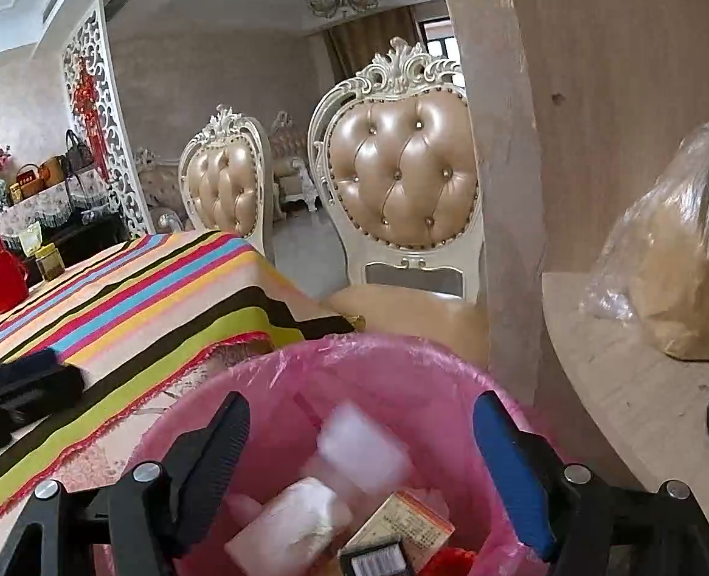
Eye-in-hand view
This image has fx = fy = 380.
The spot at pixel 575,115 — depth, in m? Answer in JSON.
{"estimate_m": 0.21}
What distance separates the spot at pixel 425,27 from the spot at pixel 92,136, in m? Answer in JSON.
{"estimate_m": 4.37}
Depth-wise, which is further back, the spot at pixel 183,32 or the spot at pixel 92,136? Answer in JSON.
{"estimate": "spot at pixel 183,32"}
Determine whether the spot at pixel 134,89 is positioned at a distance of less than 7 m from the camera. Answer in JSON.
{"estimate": true}
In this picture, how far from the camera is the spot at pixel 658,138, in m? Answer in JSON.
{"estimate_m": 0.18}
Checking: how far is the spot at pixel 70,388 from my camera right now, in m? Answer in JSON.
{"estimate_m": 0.12}
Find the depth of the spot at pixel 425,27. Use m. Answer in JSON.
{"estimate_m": 4.25}
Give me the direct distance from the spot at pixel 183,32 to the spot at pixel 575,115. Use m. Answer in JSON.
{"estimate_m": 4.60}
